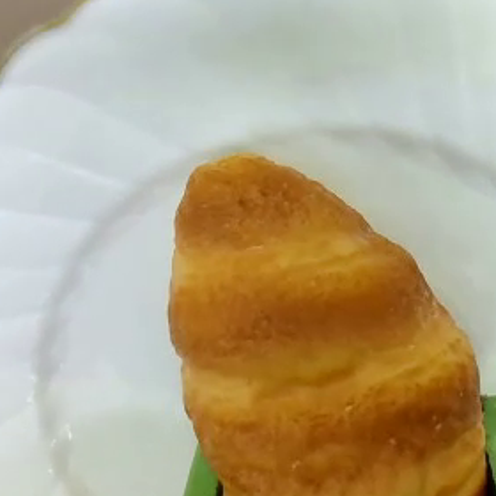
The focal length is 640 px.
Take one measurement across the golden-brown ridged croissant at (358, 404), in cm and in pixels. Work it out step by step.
True span ≈ 5.6 cm
Edges: (197, 439), (476, 380)
Span in the image = √((476 − 197)² + (439 − 380)²) = 285 px
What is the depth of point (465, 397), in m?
0.12
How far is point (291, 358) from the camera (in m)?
0.11
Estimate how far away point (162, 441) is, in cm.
15.7
